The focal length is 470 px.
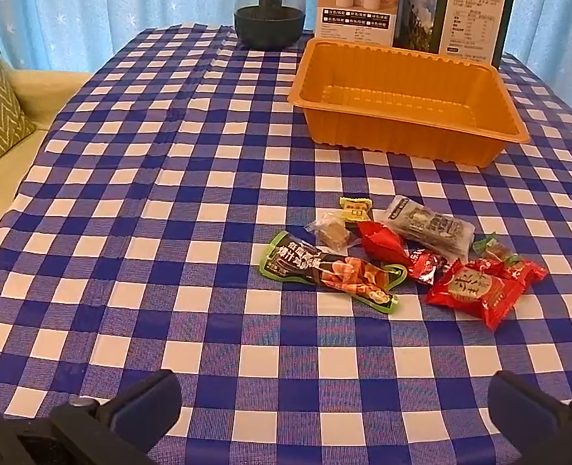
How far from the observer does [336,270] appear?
1.222ft

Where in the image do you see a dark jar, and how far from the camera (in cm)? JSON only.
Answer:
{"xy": [269, 6], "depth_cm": 77.4}

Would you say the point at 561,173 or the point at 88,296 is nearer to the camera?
the point at 88,296

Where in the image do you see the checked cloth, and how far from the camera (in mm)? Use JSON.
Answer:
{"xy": [127, 252], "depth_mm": 414}

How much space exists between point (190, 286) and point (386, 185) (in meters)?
0.238

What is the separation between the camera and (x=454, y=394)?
310 millimetres

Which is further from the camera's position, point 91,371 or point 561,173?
point 561,173

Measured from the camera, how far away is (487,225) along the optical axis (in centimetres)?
45.6

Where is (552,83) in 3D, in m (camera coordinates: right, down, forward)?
(0.630, -0.373, 0.972)

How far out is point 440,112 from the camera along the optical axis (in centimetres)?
63.0

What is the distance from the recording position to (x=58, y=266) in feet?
1.302

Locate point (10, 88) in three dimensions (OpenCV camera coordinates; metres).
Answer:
(-0.813, -0.425, 1.171)

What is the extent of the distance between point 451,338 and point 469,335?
17 mm

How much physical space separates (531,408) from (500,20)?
0.711 m

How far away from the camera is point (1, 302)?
0.363 m

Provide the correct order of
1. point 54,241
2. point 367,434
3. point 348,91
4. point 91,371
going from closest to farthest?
point 367,434 → point 91,371 → point 54,241 → point 348,91

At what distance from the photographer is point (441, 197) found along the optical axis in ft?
1.597

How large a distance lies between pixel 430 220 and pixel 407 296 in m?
0.083

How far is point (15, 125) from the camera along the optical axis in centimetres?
117.9
